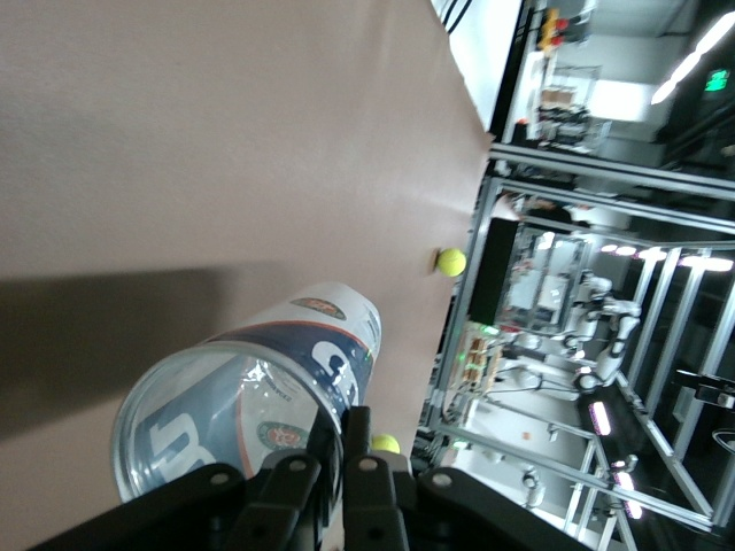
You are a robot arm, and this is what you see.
The 3D distance between pixel (176, 432) and the tennis can at (265, 392) comes to 0.05 metres.
The actual distance between pixel (271, 507) and pixel (326, 24) is close to 0.38 metres.
Relative to the camera, the tennis can at (265, 392) sits at a depth of 0.22 metres.
Pixel (8, 192) and pixel (241, 86) sit about 0.16 metres from each other.
Straight-line distance, pixel (90, 373) to pixel (219, 370): 0.09 metres.
Of pixel (8, 192) and pixel (271, 507), the shallower in depth is pixel (271, 507).
